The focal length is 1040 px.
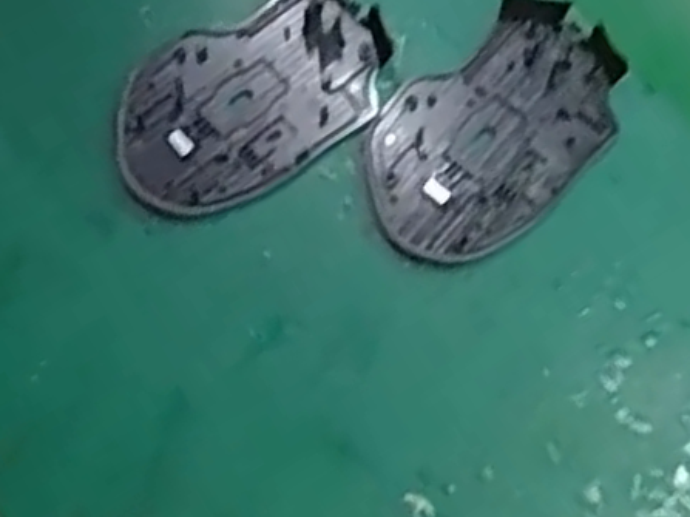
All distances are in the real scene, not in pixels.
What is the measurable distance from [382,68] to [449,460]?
157 millimetres

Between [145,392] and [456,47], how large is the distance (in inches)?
7.23

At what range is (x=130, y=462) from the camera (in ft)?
1.234

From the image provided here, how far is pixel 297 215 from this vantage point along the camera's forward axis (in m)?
0.404

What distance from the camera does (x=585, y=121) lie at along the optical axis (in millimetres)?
411

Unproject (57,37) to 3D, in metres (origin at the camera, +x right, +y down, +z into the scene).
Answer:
(-0.117, -0.090, 0.427)

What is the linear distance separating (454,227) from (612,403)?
0.286ft

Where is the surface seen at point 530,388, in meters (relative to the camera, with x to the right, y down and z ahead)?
(0.068, 0.048, 0.383)

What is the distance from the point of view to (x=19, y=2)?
433 millimetres

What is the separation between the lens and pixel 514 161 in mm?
408

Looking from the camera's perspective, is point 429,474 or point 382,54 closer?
point 429,474

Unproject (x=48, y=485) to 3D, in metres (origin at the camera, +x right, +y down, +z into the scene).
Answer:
(-0.105, 0.080, 0.374)

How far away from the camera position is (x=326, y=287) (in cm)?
39.2

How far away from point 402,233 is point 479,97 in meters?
0.066

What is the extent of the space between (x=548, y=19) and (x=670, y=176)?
0.081 meters

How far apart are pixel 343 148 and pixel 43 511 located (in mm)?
174

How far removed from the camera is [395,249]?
1.304 ft

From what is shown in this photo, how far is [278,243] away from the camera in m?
0.401

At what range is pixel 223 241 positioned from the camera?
40.1 centimetres
